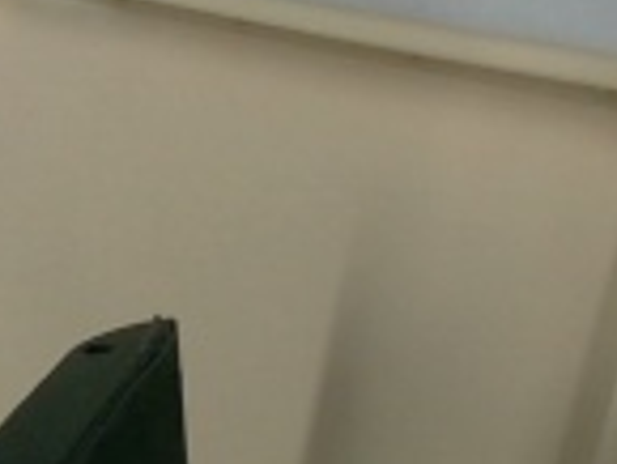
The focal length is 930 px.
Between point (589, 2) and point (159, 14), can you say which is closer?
point (589, 2)

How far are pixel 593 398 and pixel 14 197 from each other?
9.3 centimetres

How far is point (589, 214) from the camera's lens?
0.118 m

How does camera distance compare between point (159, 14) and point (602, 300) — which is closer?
point (602, 300)

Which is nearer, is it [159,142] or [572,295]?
[572,295]

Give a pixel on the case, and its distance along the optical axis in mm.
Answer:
[134, 295], 140 mm

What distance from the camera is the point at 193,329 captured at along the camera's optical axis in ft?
0.445

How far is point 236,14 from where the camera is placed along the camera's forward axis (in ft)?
0.453

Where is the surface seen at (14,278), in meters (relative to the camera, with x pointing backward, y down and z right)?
(-0.148, 0.008, -0.045)

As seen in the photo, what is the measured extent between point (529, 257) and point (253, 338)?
0.041m

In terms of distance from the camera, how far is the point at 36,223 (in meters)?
0.148

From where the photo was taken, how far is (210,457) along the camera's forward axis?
133 millimetres

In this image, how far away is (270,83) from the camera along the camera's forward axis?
0.136m

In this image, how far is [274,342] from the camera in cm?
13.1

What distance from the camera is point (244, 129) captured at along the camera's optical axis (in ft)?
0.448

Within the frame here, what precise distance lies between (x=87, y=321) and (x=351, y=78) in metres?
0.054

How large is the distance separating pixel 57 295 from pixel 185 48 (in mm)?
42

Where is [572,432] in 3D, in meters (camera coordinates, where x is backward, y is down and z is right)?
(-0.115, 0.026, 0.034)
